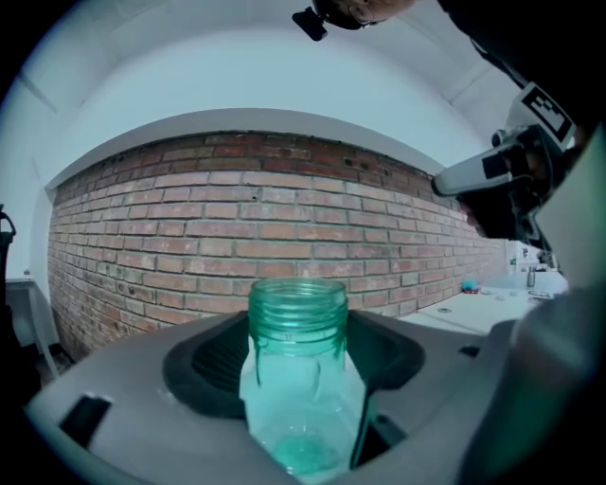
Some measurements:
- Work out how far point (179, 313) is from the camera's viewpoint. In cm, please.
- 35.4cm
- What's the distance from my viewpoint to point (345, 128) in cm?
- 39.3cm
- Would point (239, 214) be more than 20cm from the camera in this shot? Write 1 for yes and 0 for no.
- 1
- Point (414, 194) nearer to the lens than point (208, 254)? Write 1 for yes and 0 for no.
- 0
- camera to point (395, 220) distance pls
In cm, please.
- 52.2cm
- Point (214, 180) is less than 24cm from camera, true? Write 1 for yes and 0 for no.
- 0
